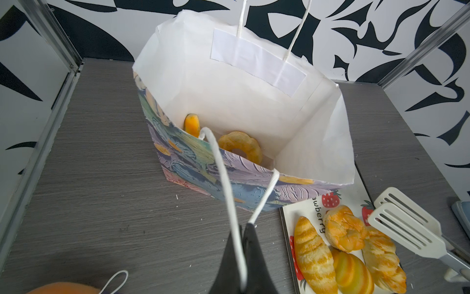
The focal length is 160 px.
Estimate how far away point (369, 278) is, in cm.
32.1
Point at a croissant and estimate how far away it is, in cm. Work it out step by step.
Pixel: (314, 257)
Edges: (295, 259), (331, 253)
Apparent size = √((331 - 295)² + (259 - 253)²) = 36 px
Actual size ≈ 6.8 cm
Depth = focal length · actual size / apparent size = 160 · 6.8 / 36 = 30.2 cm
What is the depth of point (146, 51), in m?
0.156
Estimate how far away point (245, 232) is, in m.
0.082
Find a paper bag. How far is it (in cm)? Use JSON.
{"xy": [214, 75], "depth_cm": 26.2}
